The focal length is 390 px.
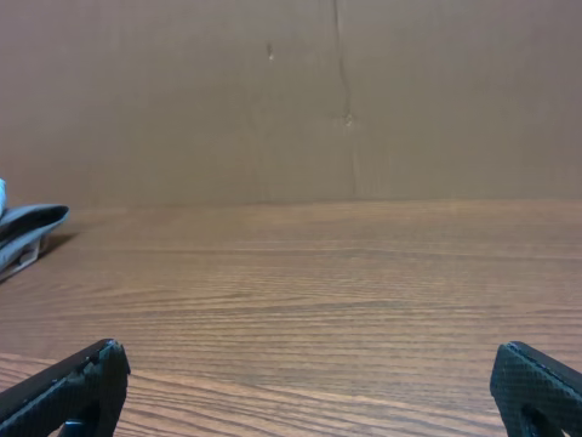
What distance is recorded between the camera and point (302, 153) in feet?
2.027

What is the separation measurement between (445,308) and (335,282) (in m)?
0.122

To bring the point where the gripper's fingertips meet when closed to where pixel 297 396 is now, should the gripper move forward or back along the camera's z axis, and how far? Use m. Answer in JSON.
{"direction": "forward", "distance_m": 0.217}

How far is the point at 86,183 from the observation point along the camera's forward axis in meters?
0.770

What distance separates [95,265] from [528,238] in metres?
0.578

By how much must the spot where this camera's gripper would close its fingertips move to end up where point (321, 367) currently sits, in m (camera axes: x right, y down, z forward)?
(0.022, 0.092, 0.240)

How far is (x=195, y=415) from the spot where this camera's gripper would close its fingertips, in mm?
258

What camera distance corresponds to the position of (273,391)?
0.319 meters

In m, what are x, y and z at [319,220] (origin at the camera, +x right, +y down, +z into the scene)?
(0.044, 0.003, 0.594)

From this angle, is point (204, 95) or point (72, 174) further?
point (72, 174)

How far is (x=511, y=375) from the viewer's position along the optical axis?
0.085 m

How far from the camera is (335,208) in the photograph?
2.059 ft

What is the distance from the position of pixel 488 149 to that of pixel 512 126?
0.042 m

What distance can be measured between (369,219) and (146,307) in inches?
12.60

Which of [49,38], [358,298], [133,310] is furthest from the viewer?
[49,38]

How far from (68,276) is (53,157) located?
0.317m

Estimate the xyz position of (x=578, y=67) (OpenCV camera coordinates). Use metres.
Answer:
(0.354, -0.186, 0.462)

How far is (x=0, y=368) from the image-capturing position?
0.400 metres

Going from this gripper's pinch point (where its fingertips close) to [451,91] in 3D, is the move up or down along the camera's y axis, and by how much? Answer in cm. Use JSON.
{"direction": "up", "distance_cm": 20.4}

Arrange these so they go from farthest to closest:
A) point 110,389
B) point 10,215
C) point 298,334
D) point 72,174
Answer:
point 72,174, point 10,215, point 298,334, point 110,389

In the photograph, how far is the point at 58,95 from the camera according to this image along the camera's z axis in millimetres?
690

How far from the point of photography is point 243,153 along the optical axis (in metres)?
0.647

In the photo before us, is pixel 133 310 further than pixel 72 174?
No

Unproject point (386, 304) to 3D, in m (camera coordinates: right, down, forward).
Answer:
(0.097, 0.087, 0.396)

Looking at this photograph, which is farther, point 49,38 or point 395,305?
point 49,38

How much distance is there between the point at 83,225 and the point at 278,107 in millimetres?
413

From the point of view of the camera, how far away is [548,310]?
350 mm
